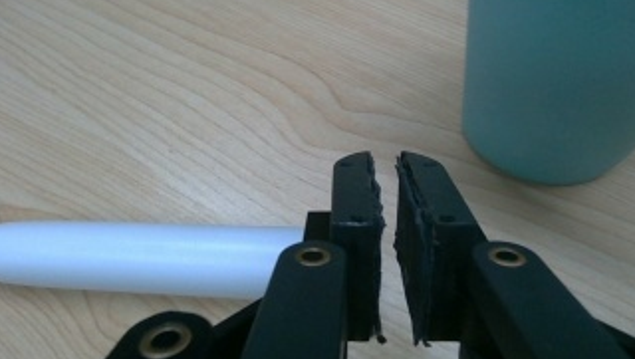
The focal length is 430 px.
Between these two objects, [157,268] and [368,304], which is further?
[157,268]

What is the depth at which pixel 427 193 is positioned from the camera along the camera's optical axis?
8.4 cm

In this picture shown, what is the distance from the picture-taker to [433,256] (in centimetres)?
7.5

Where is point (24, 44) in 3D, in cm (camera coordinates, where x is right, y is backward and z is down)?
(-16.9, -25.8, -7.9)

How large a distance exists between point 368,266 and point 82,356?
0.131 metres

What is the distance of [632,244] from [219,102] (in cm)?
18.4

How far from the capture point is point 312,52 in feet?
0.724

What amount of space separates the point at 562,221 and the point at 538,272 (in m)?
0.109

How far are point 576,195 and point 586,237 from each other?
17 millimetres

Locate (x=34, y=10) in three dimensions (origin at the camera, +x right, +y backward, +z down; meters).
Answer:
(-0.175, -0.275, -0.105)

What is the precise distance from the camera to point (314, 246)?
0.074m

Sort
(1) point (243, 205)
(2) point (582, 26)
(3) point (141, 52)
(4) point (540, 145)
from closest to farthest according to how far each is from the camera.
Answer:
(2) point (582, 26) → (4) point (540, 145) → (1) point (243, 205) → (3) point (141, 52)

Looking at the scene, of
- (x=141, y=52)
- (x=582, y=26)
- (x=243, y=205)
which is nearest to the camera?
(x=582, y=26)

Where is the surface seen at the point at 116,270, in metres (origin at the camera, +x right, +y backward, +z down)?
(-0.069, -0.155, 0.031)

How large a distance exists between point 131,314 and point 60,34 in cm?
18.3

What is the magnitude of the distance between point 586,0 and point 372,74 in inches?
4.81

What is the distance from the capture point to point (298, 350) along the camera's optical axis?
2.10 inches

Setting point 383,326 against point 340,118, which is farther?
point 340,118

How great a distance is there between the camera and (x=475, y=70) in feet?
0.465

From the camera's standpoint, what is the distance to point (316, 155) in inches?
7.38

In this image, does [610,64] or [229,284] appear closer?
[610,64]

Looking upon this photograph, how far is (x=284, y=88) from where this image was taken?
8.29 inches

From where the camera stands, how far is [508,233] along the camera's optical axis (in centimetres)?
15.7
